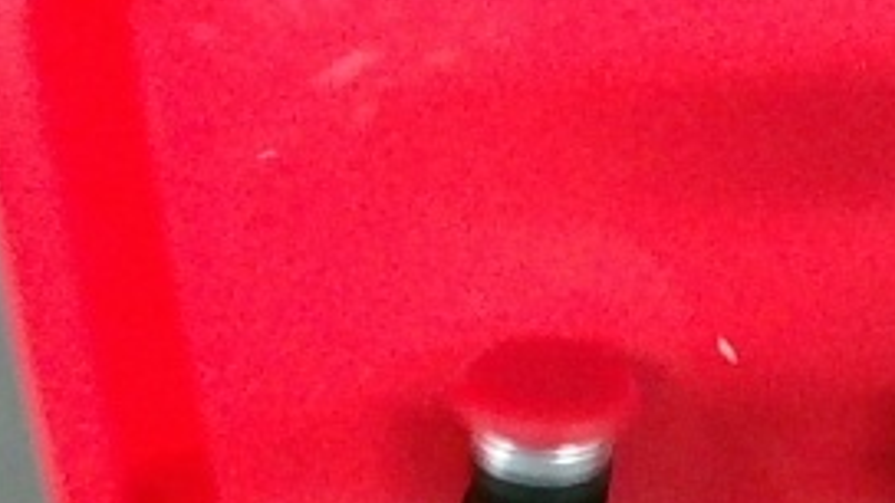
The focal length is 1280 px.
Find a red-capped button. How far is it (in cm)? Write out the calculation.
Pixel: (534, 392)
Opposite edges: (455, 392), (636, 392)
Size in the image = 636 − 455 = 181 px
True size ≈ 3.7 cm
Depth = focal length × true size ÷ size in the image = 1280 × 3.7 ÷ 181 = 26.2 cm
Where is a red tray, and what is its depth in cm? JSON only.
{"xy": [827, 80], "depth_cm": 25.3}
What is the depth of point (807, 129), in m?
0.256
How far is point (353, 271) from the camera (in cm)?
27.0
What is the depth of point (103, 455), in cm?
26.0
